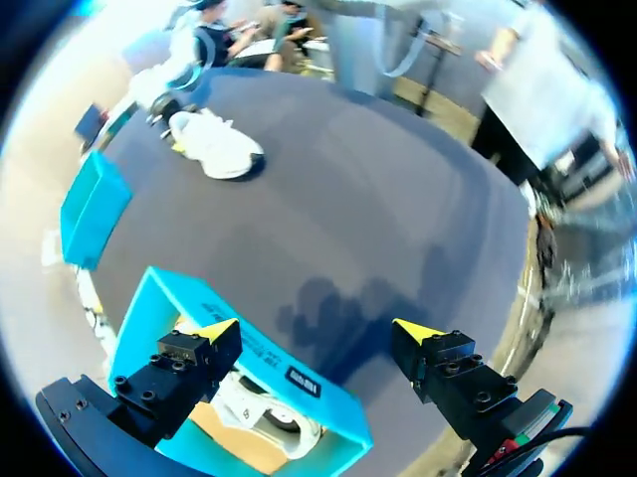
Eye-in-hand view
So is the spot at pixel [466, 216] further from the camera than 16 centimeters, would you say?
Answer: Yes
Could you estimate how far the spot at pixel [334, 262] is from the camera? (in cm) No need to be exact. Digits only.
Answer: 36
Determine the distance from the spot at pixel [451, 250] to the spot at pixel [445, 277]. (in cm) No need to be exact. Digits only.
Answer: 6
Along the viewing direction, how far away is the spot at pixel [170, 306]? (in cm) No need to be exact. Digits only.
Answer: 30
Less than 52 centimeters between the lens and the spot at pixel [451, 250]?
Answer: Yes
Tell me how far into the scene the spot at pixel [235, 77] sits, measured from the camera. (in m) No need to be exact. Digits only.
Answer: 0.58
